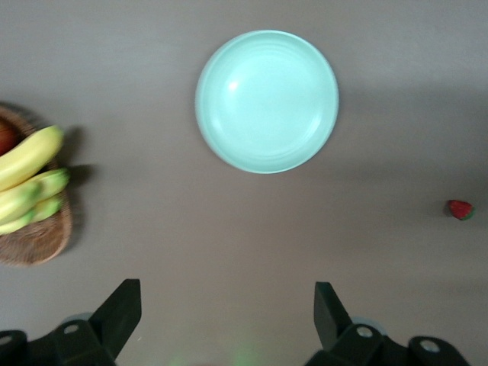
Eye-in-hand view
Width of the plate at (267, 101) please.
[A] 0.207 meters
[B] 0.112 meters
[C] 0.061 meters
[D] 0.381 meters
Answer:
[A]
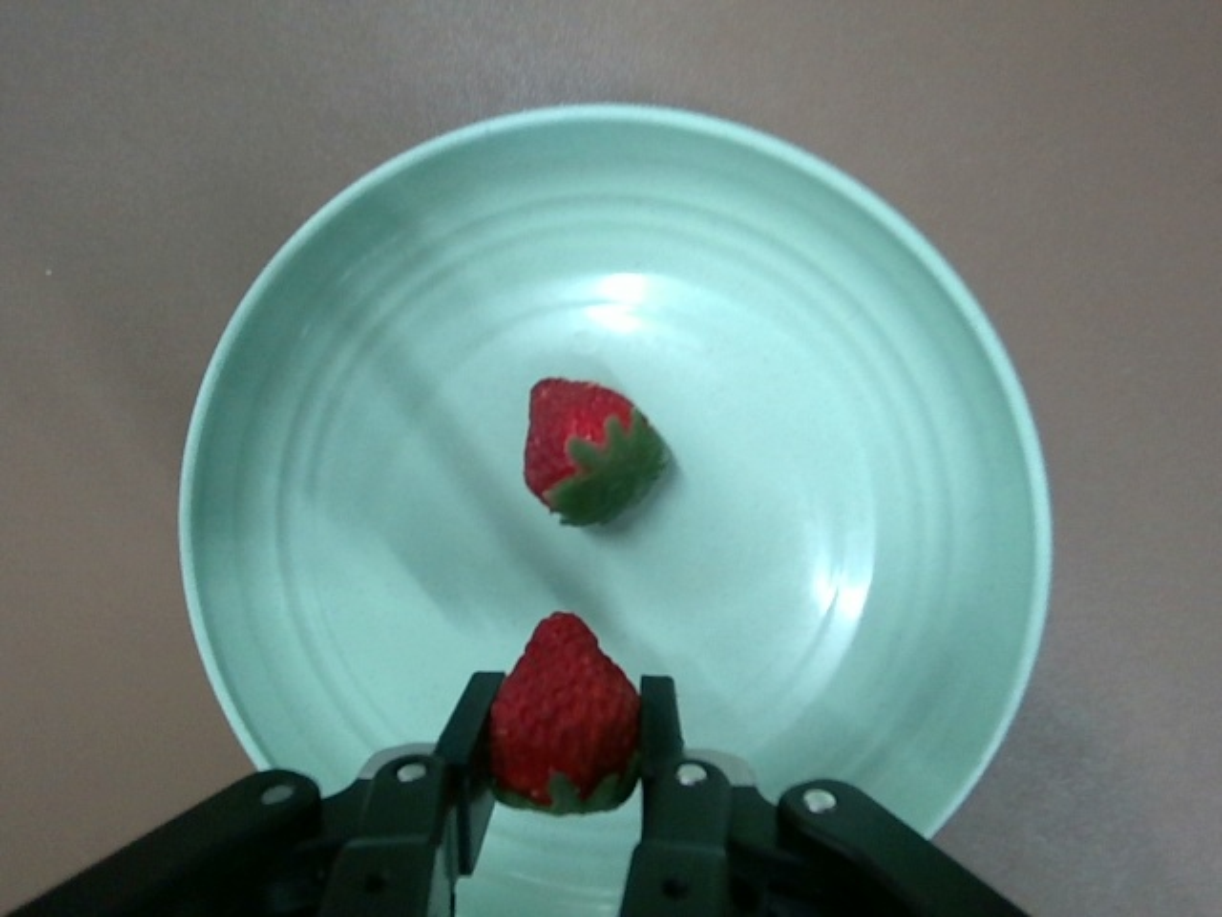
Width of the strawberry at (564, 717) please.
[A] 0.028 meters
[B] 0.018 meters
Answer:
[A]
